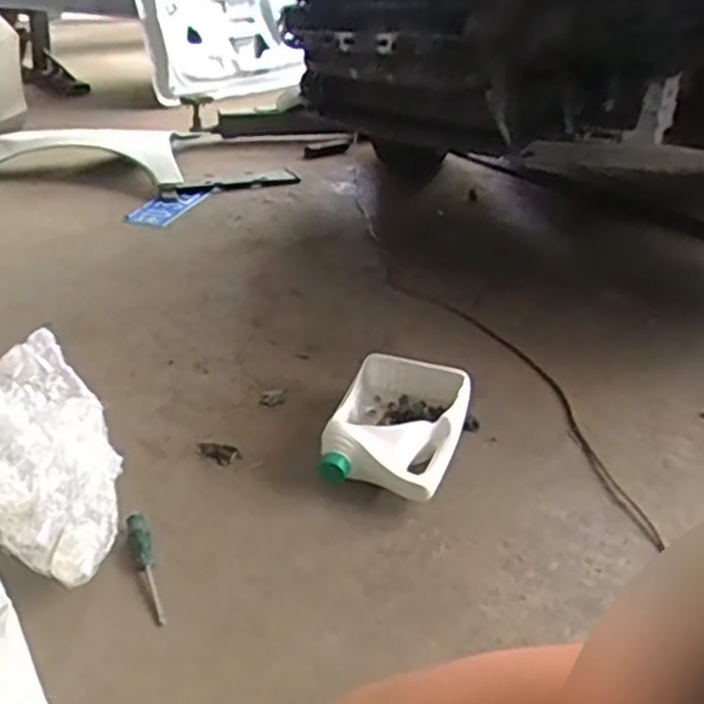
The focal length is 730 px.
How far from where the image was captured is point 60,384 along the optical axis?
1330 millimetres

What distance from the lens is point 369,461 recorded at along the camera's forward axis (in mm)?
1137

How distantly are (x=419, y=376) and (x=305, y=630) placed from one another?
533mm

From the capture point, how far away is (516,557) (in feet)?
3.539

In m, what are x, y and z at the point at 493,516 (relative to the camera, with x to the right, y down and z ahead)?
(0.221, 0.257, 1.135)

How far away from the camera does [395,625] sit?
0.972 metres

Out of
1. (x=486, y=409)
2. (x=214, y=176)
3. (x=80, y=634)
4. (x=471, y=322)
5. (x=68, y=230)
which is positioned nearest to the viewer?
(x=80, y=634)

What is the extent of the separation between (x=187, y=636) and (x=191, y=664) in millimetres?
41

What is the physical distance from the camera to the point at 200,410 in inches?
52.83

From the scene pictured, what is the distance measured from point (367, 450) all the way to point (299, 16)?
1.399 meters

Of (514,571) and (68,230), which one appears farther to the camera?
(68,230)

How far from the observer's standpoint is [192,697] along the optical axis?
2.822ft

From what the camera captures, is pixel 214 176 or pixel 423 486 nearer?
pixel 423 486

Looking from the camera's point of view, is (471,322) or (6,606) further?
(471,322)

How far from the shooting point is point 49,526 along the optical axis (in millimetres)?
990

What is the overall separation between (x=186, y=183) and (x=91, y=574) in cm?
170.3

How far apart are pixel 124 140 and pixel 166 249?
680 millimetres

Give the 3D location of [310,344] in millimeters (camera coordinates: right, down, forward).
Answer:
(-89, -17, 1540)

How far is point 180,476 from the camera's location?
1.177 m

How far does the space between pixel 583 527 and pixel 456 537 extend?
0.662ft

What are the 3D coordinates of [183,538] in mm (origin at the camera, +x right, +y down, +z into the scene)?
(-247, 274, 1068)

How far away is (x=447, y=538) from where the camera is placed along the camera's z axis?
1094 mm

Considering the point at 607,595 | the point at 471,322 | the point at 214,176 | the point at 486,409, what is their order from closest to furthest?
the point at 607,595 → the point at 486,409 → the point at 471,322 → the point at 214,176
